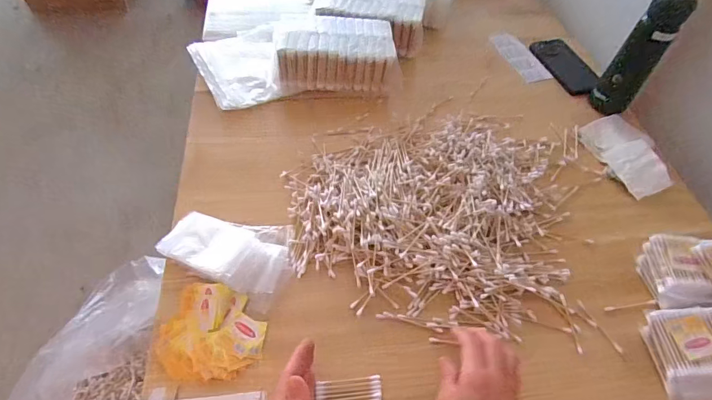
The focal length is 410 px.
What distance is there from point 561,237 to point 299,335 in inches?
14.02

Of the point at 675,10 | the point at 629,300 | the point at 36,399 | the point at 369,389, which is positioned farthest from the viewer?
the point at 36,399

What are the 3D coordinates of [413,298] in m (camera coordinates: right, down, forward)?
(0.067, 0.117, 0.475)

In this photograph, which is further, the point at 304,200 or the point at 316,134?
the point at 316,134

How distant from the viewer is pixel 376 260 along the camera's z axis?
48.9 centimetres

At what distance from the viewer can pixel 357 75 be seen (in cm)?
68.1

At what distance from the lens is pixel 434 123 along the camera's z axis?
642 mm

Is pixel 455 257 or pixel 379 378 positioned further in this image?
pixel 455 257

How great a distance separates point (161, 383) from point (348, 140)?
0.406 metres

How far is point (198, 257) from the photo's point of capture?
47.4cm

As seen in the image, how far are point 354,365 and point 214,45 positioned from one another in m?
0.598

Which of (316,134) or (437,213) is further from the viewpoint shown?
(316,134)

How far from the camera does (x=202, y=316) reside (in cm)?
44.3

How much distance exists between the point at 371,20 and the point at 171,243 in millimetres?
492

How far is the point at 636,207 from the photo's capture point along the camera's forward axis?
555 millimetres

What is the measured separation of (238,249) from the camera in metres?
0.486

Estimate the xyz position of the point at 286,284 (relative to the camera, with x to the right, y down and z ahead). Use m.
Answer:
(-0.082, 0.101, 0.482)

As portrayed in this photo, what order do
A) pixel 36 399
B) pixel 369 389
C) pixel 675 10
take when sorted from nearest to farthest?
pixel 369 389, pixel 675 10, pixel 36 399

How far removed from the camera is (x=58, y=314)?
3.895ft

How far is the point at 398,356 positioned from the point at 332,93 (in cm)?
44.5

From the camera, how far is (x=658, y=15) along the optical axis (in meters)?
0.572

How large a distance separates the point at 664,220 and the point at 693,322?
0.173 m

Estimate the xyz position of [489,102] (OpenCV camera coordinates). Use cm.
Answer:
(22.3, -16.2, 69.0)
